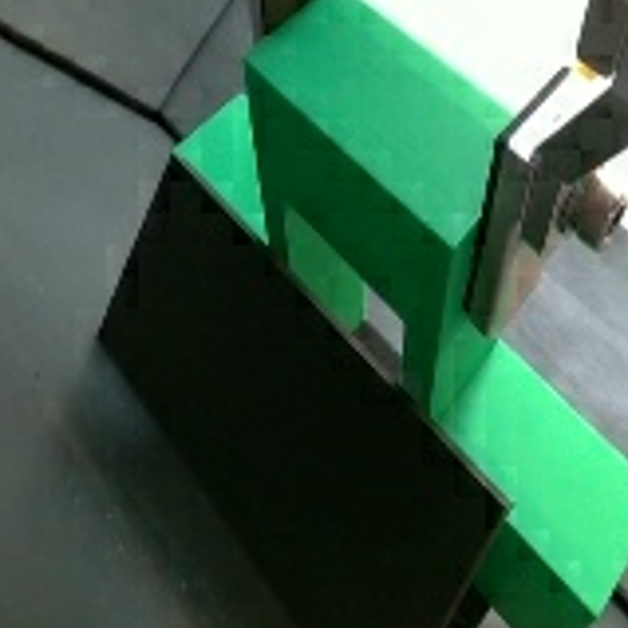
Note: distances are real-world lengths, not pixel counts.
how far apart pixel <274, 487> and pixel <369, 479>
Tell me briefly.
The distance of pixel <274, 487> from pixel <369, 479> is about 0.026 meters.
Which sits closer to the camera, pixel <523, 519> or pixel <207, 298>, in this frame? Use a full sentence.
Comparing pixel <523, 519> and pixel <207, 298>, the smaller distance from the camera belongs to pixel <523, 519>.
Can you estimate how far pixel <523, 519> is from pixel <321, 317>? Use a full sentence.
A straight line from pixel <321, 317> to pixel <523, 519> would be 0.061 meters long.
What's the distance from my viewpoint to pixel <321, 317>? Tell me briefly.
The z-distance from the camera to pixel <321, 317> is 0.152 meters.
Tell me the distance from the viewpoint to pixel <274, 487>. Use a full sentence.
In this image, the depth of pixel <274, 487> is roughly 0.155 meters.
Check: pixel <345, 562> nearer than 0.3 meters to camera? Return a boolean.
True
